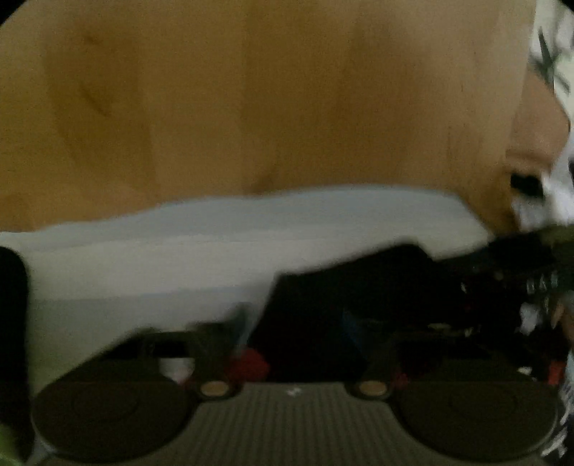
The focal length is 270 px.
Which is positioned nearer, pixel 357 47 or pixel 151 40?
pixel 151 40

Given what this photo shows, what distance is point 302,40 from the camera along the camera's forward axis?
155mm

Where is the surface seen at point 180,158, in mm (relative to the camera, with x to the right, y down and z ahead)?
(-93, -67, 199)

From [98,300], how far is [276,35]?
24.7 centimetres

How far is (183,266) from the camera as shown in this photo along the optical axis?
0.212 meters

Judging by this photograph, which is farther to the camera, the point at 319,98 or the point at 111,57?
the point at 319,98

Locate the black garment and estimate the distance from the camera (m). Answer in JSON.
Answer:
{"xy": [359, 279], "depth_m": 0.210}

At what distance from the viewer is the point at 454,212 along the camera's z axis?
317mm

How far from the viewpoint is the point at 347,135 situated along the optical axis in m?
0.229

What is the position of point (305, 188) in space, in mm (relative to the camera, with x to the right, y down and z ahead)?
(11, -53, 265)

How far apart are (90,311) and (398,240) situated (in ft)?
0.974

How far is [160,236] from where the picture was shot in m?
0.231

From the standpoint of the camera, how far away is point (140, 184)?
0.201 m

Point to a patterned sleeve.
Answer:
(552,53)

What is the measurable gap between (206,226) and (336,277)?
0.130 m

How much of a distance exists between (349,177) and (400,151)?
64mm

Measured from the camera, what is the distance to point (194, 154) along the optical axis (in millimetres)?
200

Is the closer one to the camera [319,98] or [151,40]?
[151,40]

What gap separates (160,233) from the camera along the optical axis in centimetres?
23.3
